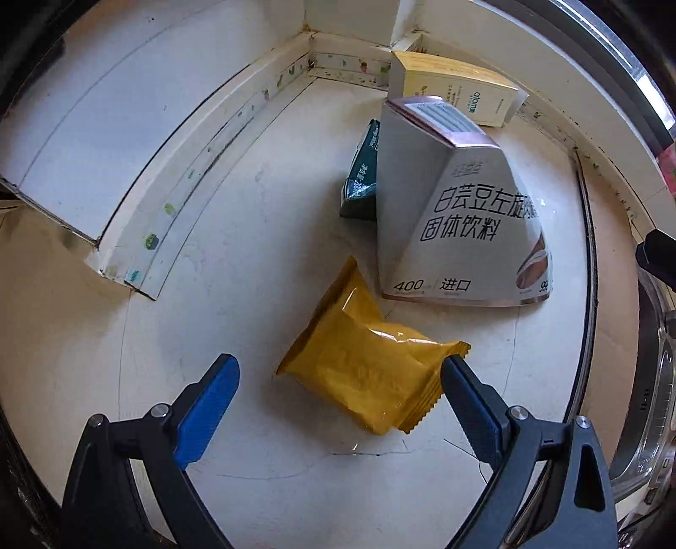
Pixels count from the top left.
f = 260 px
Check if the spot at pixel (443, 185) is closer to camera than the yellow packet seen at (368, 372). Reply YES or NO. YES.
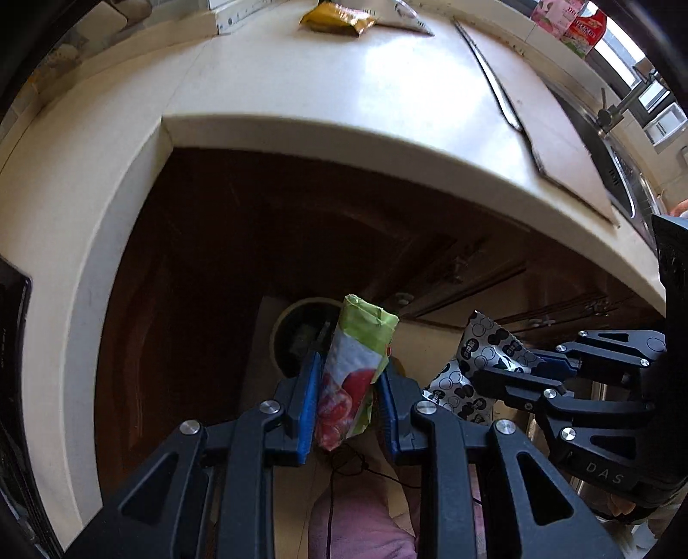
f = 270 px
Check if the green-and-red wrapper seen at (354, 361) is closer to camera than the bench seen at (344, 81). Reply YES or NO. YES.
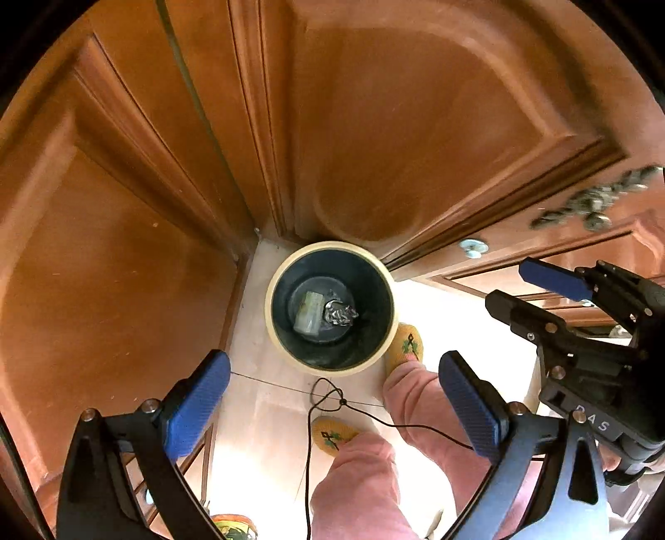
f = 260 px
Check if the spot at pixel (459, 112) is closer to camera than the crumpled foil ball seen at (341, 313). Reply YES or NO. YES.
